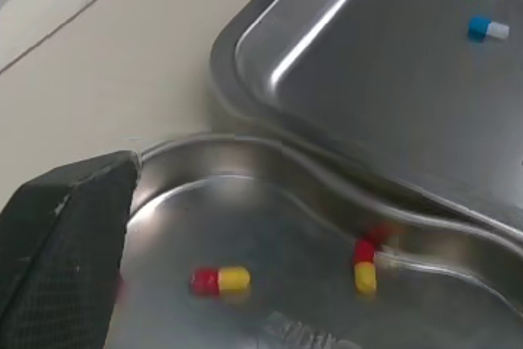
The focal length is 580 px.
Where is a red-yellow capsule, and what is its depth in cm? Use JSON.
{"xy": [364, 251], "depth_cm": 20.4}
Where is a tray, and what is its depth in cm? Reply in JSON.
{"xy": [351, 59], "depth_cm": 28.0}
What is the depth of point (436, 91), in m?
0.264
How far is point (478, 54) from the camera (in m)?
0.279
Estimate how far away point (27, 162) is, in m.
0.239
